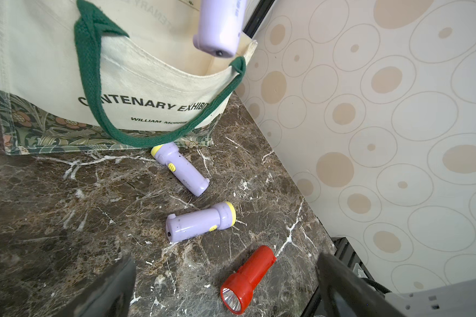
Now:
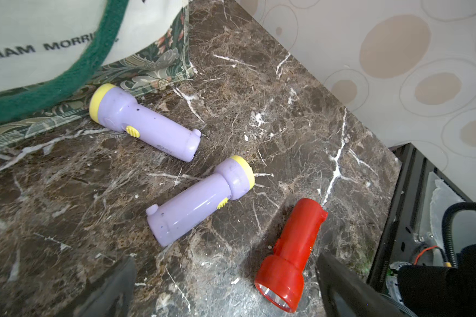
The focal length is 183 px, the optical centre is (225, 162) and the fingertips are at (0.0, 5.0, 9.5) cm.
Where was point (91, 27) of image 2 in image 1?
[187, 120]
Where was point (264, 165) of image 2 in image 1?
[242, 216]
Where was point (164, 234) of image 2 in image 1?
[177, 232]
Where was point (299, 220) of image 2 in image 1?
[258, 256]
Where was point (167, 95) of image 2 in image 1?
[192, 152]
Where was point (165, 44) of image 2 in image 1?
[205, 128]
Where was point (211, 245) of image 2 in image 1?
[197, 255]
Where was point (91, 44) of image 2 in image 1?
[185, 125]
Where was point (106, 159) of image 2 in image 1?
[149, 178]
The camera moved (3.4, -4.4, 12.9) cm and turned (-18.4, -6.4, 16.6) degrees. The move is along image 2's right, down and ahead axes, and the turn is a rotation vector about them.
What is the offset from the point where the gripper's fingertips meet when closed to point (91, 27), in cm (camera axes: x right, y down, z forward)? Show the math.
In image 1: (187, 120)
Lens distortion: small
With the camera's turn undone = (187, 120) rotated by (18.4, 6.4, -16.6) degrees = (184, 65)
Parallax in x = 184 − 91 = 93 px
Pixels from centre = 184 − 225 = -41 px
Depth = (focal length × move right − pixels from centre × move ahead) ÷ parallax = (183 × 3.4 − (-41) × 12.9) ÷ 93 = (622.2 − (-528.9)) ÷ 93 = 1151.1 ÷ 93 = 12.4 cm
Right of the camera ≈ -9.1 cm
Down from the camera ≈ -8.6 cm
From the fingertips = (right, down, depth) − fingertips = (-9.1, -8.6, 12.4) − (0.0, 5.0, 9.5) = (-9.1, -13.6, 2.9) cm
If I closed now, would that point be between the fingertips? no
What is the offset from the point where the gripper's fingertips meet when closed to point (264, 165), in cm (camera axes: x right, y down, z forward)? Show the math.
In image 1: (242, 216)
Lens distortion: small, but non-square pixels can throw off triangulation
Depth ≈ 27.5 cm
Right of the camera = (x − centre x) × depth ÷ focal length = (264 − 225) × 27.5 ÷ 183 = 5.9 cm
Down from the camera = (y − centre y) × depth ÷ focal length = (165 − 162) × 27.5 ÷ 183 = 0.5 cm
From the fingertips = (right, down, depth) − fingertips = (5.9, 0.5, 27.5) − (0.0, 5.0, 9.5) = (5.9, -4.5, 18.0) cm
If I closed now, would that point be between the fingertips? no
